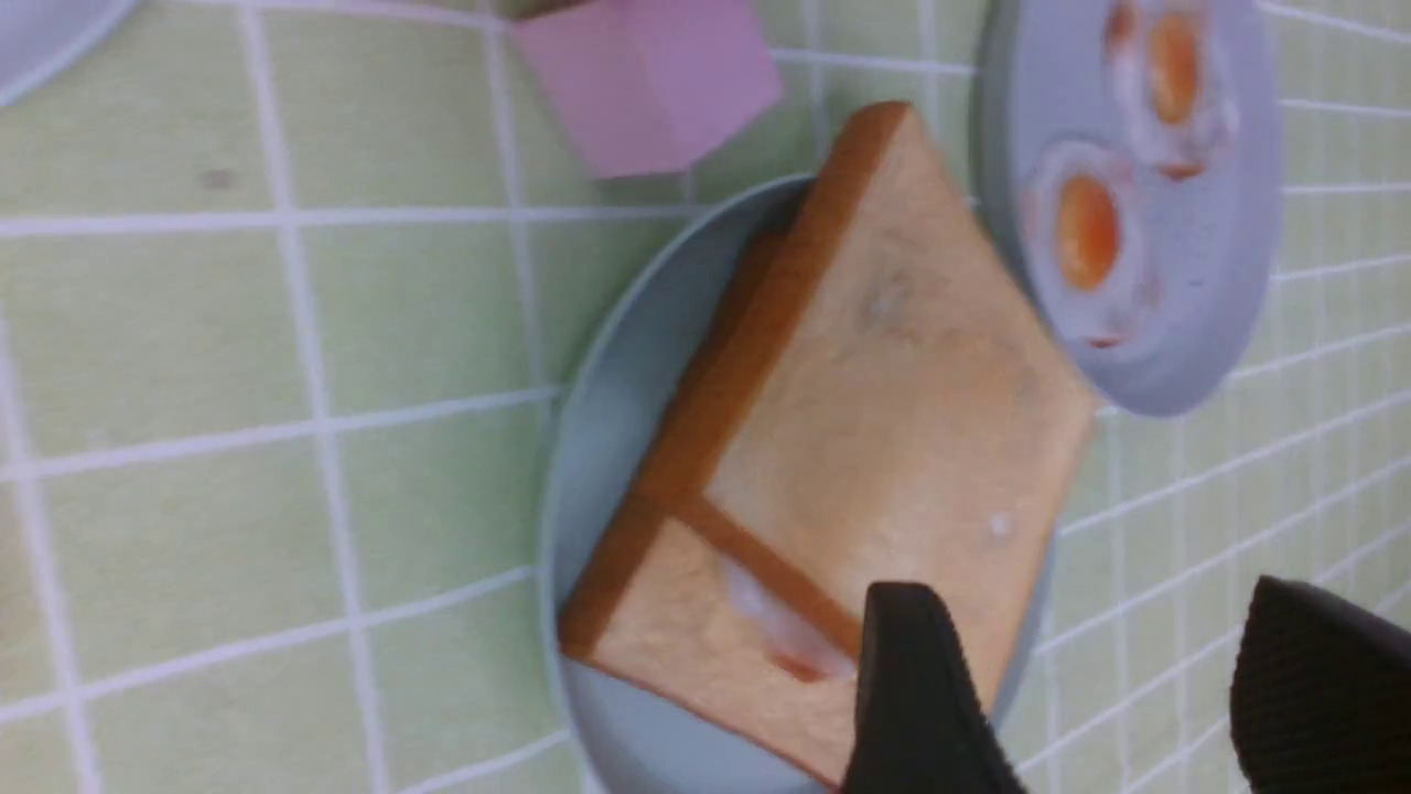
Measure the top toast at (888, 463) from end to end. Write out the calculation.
True span ≈ 9.9 cm
Edges: (796, 611), (1008, 273)
Apparent span = √((1008 − 796)² + (611 − 273)²) = 399 px
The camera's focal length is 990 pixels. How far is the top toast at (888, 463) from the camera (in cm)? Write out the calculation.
Depth = focal length × true span ÷ apparent span = 990 × 9.9 ÷ 399 = 24.6 cm
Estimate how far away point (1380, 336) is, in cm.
52.9
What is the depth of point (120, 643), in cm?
17.0
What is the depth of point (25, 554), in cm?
16.0
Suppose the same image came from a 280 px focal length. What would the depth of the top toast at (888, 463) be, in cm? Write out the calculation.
Depth = focal length × true span ÷ apparent span = 280 × 9.9 ÷ 399 = 6.9 cm
